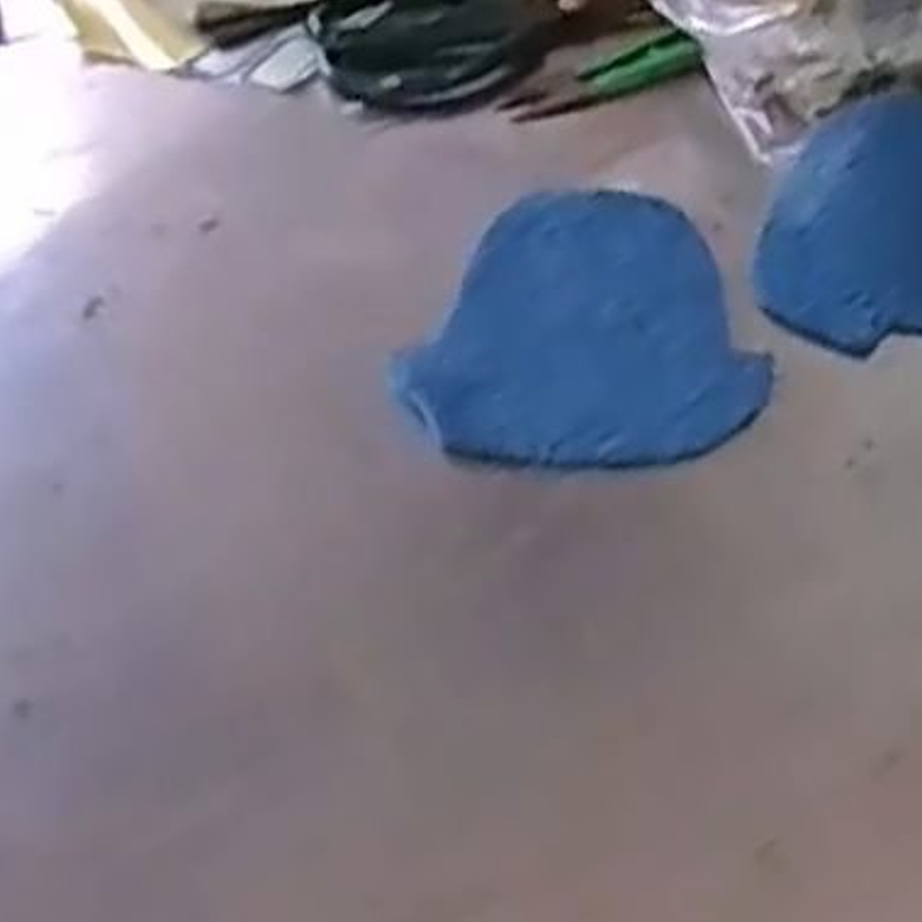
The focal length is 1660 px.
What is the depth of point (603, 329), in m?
0.594
